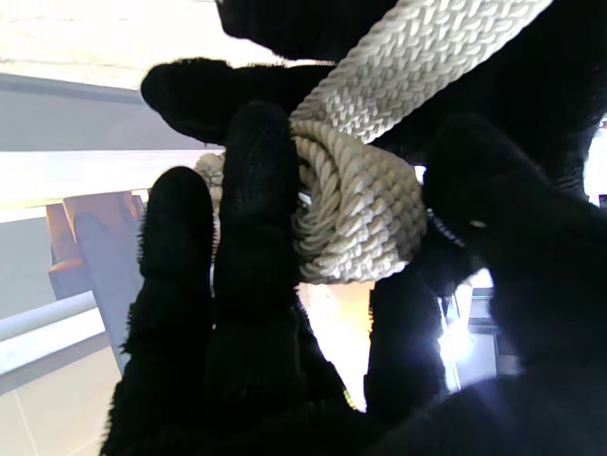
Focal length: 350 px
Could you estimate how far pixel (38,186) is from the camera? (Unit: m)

0.354

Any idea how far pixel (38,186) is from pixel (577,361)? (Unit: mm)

440

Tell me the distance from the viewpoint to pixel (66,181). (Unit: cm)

37.4

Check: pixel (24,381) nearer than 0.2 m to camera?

no

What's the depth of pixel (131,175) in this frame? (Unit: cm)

43.3

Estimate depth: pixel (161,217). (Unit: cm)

9.4

